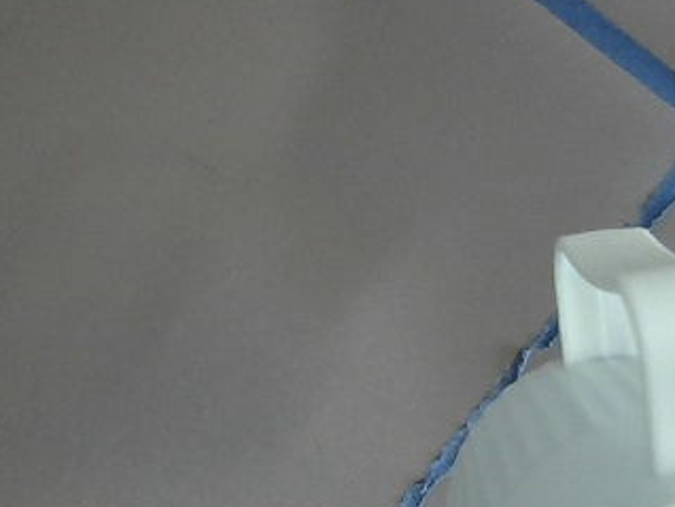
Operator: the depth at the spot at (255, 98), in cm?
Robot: 32.6
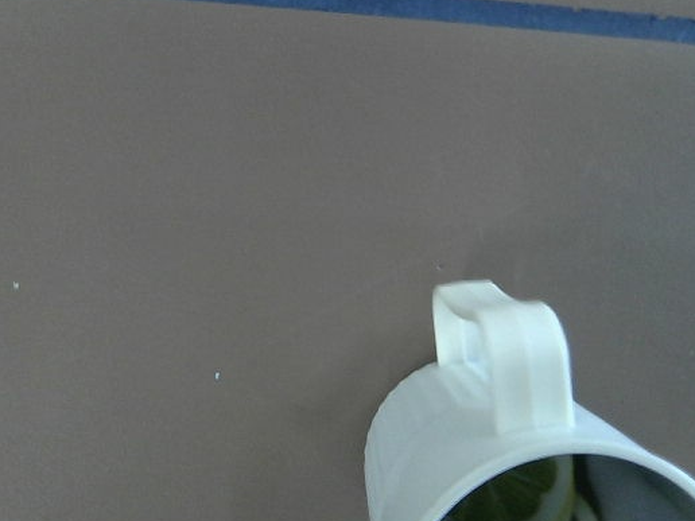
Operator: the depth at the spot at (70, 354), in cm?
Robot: 22.8
